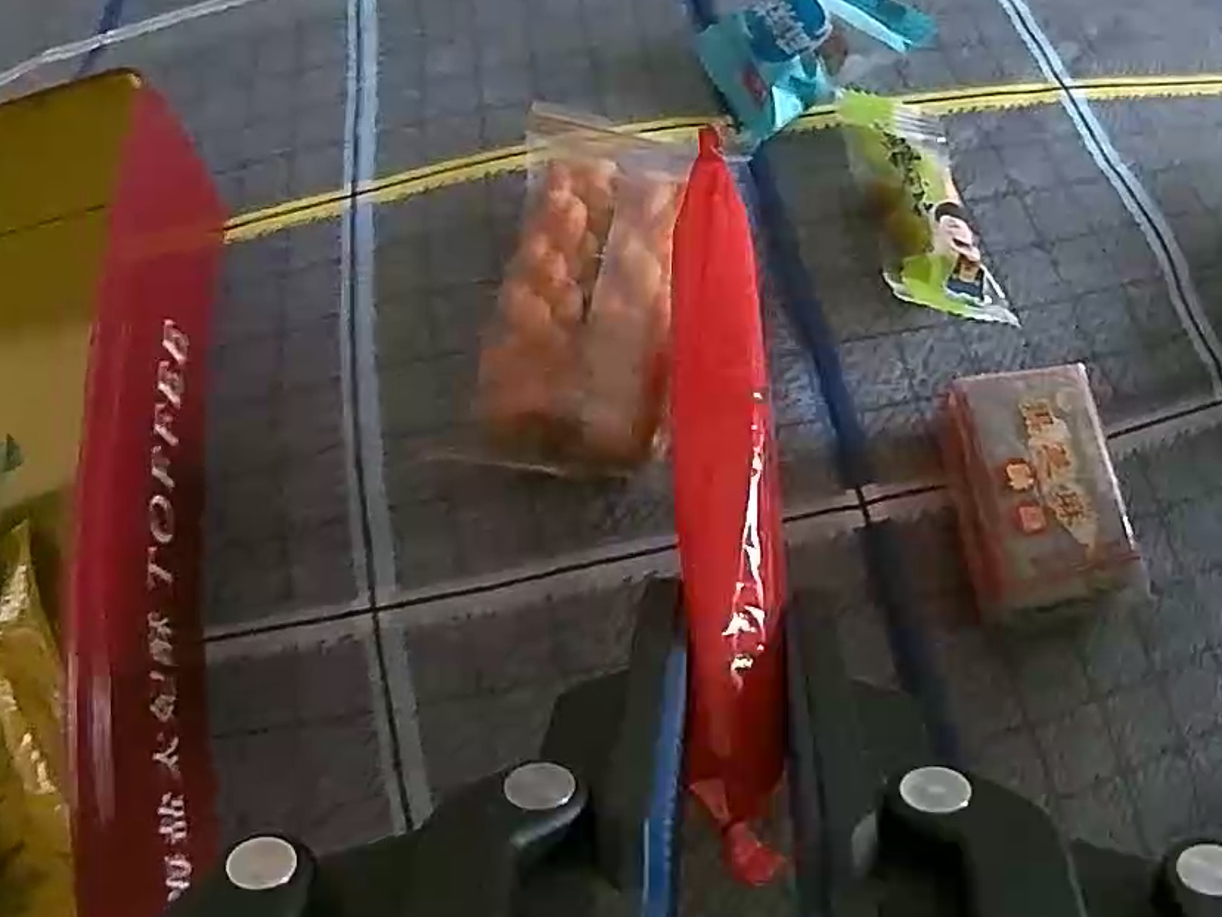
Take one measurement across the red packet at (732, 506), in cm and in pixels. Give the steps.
Actual span ≈ 1.4 cm
Edge pixels: (675, 509), (781, 505)
Span in the image = √((781 - 675)² + (509 - 505)²) = 106 px
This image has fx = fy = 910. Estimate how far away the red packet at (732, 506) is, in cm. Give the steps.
Depth = focal length · actual span / span in the image = 910 · 1.4 / 106 = 12.0 cm
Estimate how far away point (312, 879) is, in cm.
6.4
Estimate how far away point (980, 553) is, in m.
0.169
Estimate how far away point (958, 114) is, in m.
0.245
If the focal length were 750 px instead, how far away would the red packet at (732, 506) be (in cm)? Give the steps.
Depth = focal length · actual span / span in the image = 750 · 1.4 / 106 = 9.9 cm
